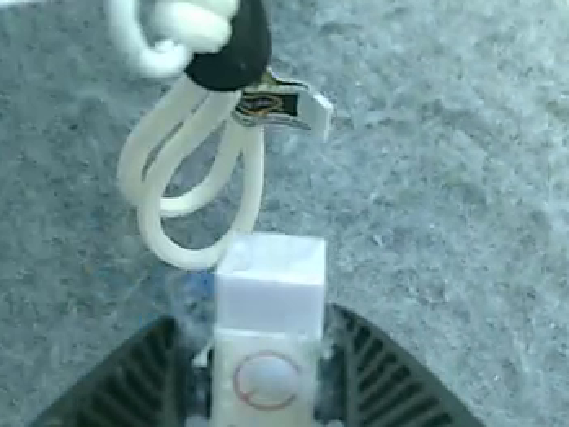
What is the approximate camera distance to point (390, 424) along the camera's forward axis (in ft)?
0.33

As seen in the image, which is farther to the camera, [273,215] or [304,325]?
[273,215]

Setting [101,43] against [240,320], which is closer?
[240,320]

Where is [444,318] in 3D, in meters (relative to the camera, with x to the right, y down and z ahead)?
(0.049, 0.032, 0.225)

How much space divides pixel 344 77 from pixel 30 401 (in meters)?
0.14

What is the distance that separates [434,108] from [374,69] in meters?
0.02

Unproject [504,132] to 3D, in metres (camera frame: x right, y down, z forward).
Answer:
(0.069, -0.025, 0.228)

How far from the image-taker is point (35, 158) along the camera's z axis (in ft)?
0.77

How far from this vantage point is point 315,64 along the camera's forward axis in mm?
231

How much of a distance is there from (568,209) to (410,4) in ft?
0.27

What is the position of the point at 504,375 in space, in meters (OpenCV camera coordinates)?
(0.067, 0.049, 0.223)

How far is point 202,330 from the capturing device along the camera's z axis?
0.12 meters

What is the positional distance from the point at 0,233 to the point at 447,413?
17.4 centimetres

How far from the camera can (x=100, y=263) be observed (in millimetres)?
231

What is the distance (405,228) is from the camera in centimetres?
22.7

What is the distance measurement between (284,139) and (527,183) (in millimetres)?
77

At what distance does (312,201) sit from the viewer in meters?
0.23

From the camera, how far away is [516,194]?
0.742 feet

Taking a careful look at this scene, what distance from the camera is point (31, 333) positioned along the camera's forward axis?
0.23 meters

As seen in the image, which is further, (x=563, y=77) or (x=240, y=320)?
(x=563, y=77)

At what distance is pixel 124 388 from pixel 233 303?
20mm
